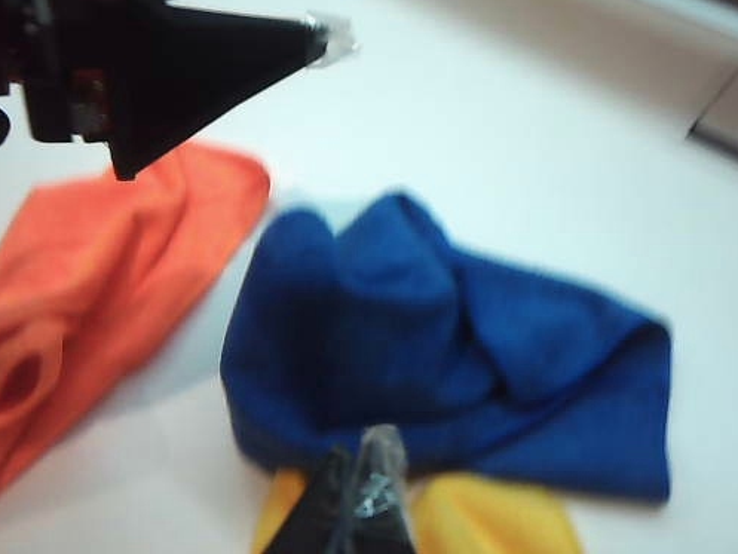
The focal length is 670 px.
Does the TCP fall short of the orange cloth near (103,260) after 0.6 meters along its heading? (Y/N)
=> N
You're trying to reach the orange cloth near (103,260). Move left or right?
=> The answer is left.
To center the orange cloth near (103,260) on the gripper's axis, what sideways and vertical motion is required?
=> Shift 0.191 meters left and 0.170 meters down.
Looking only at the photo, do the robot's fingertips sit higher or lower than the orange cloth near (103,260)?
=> In the photo, the robot's fingertips appear lower than the orange cloth near (103,260).
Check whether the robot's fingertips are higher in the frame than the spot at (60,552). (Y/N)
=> Y.
